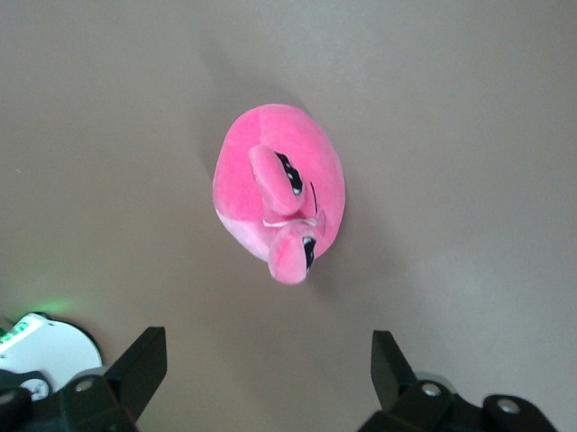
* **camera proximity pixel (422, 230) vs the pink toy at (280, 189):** the pink toy at (280, 189)
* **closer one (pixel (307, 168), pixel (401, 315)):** pixel (307, 168)
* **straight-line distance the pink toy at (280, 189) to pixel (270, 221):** 0.05 m
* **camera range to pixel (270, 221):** 0.31 m
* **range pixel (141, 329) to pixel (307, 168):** 0.40 m
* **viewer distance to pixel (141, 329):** 0.55 m
